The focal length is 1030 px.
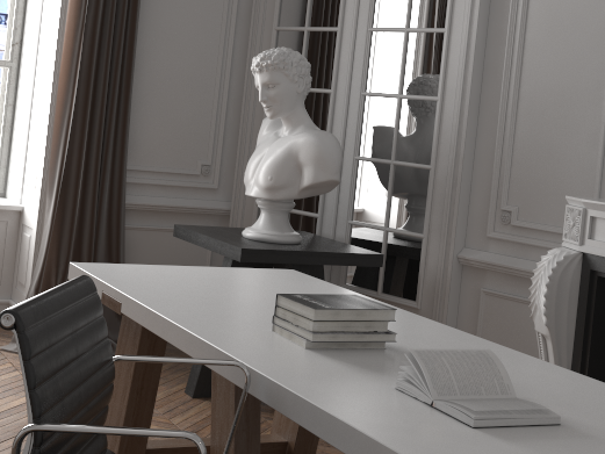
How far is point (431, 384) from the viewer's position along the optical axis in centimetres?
224

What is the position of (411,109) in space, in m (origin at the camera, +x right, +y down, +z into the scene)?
(0.54, -0.58, 5.08)

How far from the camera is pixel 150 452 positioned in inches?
134

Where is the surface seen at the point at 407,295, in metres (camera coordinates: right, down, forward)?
(0.50, 0.33, 5.10)

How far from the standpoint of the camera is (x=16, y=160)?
5868mm

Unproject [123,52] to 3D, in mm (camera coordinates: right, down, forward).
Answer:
(-976, -947, 5498)

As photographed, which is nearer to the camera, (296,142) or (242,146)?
(296,142)

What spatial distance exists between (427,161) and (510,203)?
47 centimetres

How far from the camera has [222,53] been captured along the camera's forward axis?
19.3ft

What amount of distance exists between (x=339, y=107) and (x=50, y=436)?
12.1 feet

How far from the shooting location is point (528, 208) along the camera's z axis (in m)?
4.70

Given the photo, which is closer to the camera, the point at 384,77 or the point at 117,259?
the point at 384,77

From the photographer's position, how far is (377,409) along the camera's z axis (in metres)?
2.16

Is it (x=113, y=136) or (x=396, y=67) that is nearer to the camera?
(x=396, y=67)

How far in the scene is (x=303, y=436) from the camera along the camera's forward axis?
3.62 m

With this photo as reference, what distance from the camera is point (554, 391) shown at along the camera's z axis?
251 cm

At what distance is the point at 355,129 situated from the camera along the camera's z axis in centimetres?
530

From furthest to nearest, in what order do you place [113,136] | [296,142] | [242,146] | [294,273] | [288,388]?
[242,146] > [113,136] > [296,142] > [294,273] > [288,388]

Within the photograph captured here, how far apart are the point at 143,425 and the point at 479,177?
2.23 meters

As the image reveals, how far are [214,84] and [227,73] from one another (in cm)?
10

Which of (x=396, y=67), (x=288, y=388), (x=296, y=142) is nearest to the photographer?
(x=288, y=388)

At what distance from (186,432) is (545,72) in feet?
10.8

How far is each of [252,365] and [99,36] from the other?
3436 millimetres
